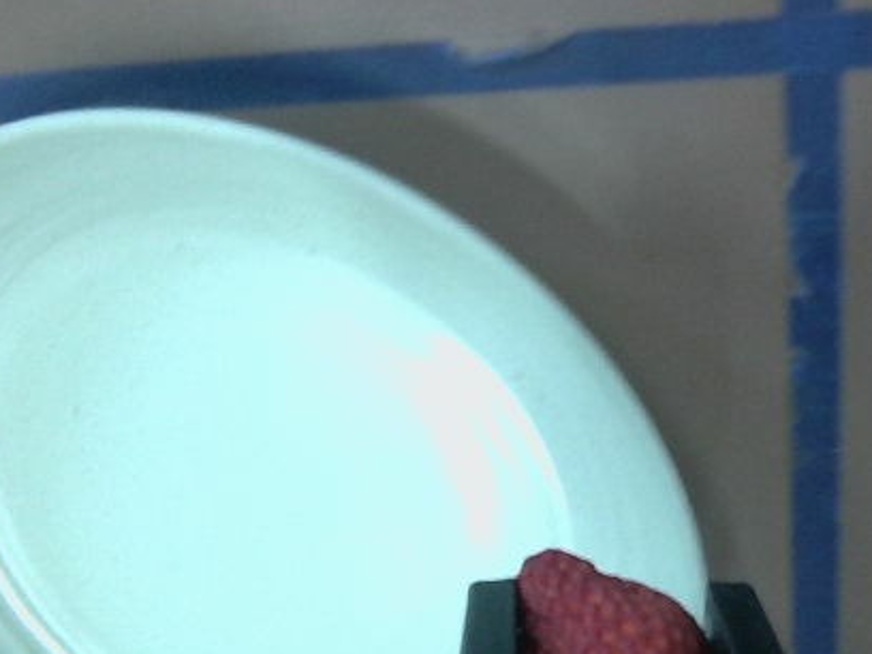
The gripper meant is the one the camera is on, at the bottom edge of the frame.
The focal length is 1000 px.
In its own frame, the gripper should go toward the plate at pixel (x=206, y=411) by 8.7 cm left and 2.4 cm up.
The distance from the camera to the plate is 21.8 cm.
